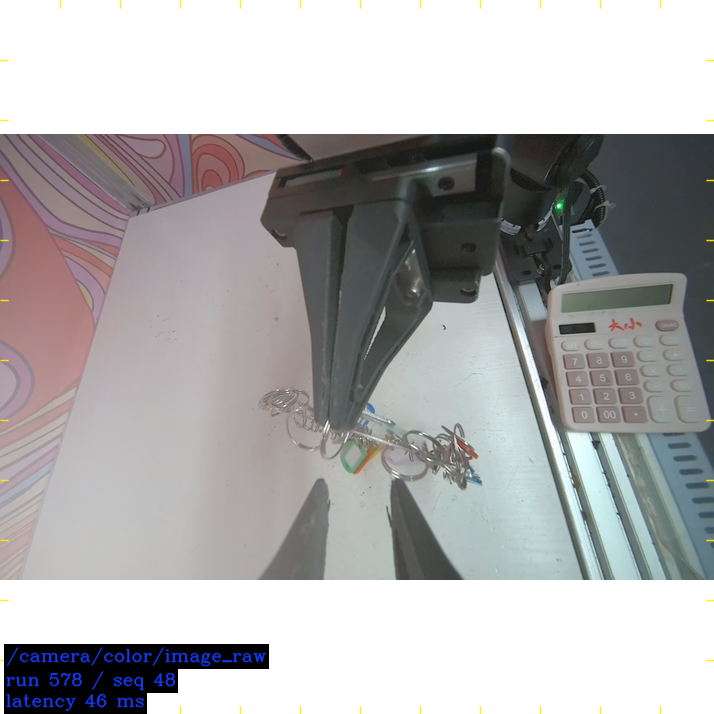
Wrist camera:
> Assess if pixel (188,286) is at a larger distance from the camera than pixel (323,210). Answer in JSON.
{"estimate": true}
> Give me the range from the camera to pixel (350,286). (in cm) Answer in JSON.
{"estimate_cm": 9.4}
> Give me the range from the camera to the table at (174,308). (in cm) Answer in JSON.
{"estimate_cm": 45.6}
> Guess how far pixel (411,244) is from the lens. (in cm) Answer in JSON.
{"estimate_cm": 9.5}
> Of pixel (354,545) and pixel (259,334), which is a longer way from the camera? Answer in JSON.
{"estimate": "pixel (259,334)"}
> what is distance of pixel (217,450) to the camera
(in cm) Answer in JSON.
{"estimate_cm": 35.0}
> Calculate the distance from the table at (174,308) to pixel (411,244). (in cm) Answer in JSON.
{"estimate_cm": 50.9}
